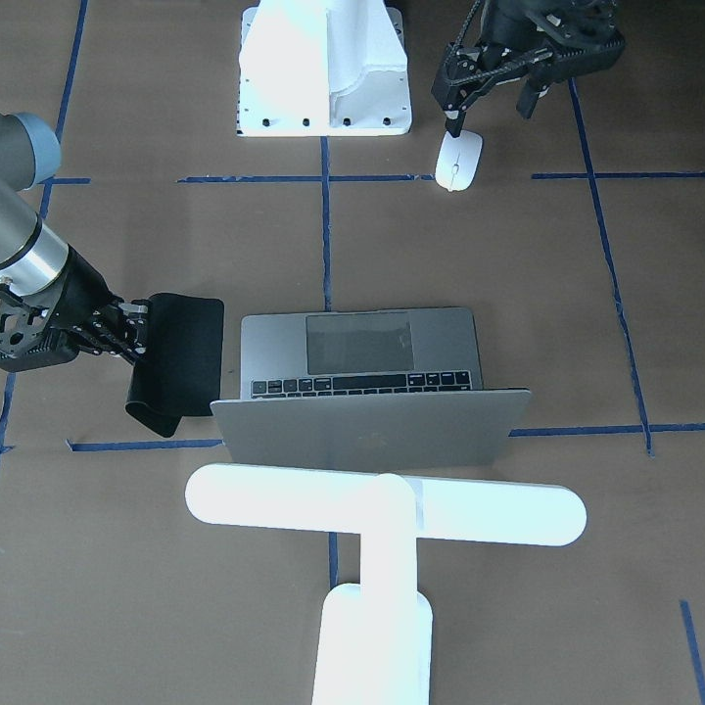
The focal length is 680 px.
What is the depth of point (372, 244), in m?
0.957
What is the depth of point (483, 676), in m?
0.732
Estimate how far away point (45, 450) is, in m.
0.814
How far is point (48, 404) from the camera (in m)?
0.839
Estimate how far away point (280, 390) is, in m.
0.847
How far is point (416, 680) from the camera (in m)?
0.415
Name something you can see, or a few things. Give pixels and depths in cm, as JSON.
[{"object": "white desk lamp", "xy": [375, 638], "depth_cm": 42.1}]
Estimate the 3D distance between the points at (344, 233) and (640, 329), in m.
0.430
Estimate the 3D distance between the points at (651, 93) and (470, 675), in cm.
91.7
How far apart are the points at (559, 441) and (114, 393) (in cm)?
56.1
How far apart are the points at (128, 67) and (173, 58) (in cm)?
7.1
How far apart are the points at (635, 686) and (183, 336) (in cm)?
67.1
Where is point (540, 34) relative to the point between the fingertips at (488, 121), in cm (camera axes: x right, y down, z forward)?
2.5, -3.2, -13.2
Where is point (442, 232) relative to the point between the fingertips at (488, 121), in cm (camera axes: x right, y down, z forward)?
-2.8, 7.8, 22.8
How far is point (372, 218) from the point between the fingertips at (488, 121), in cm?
27.2
